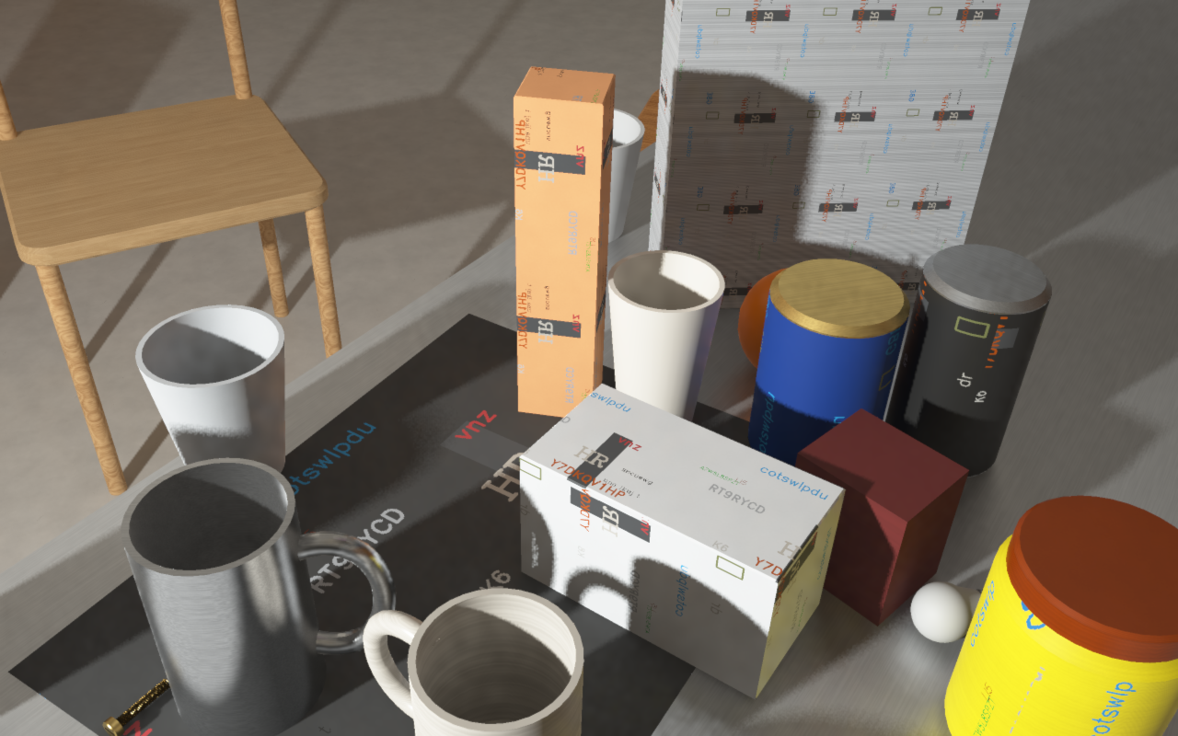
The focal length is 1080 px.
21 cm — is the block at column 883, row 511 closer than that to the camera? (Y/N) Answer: N.
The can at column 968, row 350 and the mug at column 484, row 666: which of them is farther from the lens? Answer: The can.
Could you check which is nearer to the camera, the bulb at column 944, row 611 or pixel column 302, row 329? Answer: The bulb at column 944, row 611.
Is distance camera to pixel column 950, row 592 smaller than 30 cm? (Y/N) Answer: N.
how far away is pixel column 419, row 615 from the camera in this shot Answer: ~53.1 cm.
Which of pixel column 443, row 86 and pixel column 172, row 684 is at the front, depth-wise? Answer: Pixel column 172, row 684.
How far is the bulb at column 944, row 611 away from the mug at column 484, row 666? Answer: ~21.9 cm.
